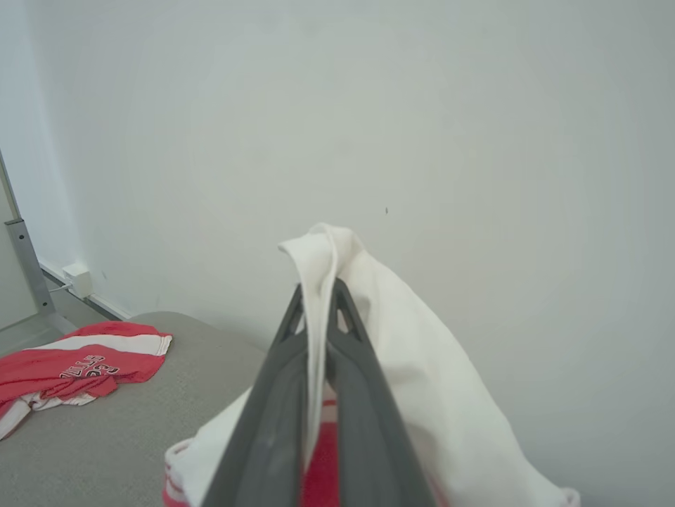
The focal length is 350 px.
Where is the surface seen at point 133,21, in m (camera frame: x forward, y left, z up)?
(0.654, 0.379, 0.431)

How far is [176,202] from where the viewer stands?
0.750 m

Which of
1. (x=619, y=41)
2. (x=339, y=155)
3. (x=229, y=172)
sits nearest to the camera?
(x=619, y=41)

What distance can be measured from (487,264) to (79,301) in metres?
1.276

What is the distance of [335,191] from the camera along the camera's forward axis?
1.786 feet

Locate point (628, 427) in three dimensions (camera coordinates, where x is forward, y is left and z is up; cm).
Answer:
(42.4, -38.2, -22.6)

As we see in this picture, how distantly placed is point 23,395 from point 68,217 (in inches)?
32.31

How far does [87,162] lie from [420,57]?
2.846ft

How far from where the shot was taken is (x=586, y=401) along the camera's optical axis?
443 millimetres

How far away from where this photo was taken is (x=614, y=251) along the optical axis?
384mm

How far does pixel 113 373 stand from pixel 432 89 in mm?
554

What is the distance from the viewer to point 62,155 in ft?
3.080

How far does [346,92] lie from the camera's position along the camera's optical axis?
490 millimetres

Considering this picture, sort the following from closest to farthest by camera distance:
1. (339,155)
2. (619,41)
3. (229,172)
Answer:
(619,41) < (339,155) < (229,172)

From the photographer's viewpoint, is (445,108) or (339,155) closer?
(445,108)

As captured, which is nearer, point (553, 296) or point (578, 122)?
point (578, 122)

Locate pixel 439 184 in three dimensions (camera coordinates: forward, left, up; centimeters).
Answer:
(46.2, -13.3, 9.1)

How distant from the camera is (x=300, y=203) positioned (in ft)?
1.919

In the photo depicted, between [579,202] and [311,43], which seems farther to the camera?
[311,43]

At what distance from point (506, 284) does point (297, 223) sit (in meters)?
0.341

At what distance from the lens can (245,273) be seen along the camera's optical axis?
0.707m

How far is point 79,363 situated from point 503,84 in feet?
2.107

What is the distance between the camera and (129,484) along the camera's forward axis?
1.083 ft
